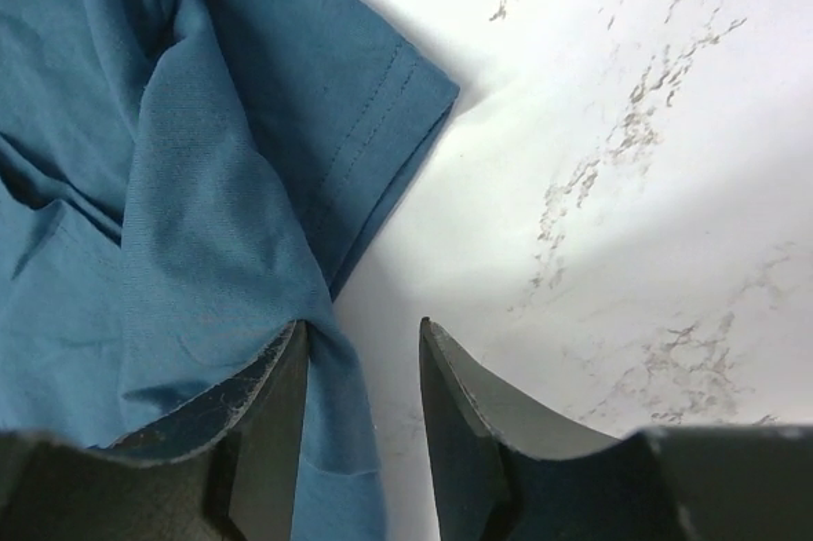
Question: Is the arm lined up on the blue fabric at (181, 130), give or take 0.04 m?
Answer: No

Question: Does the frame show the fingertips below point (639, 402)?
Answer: No

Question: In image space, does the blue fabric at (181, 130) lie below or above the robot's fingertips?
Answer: Above

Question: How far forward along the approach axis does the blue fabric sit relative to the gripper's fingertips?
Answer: Around 0.043 m

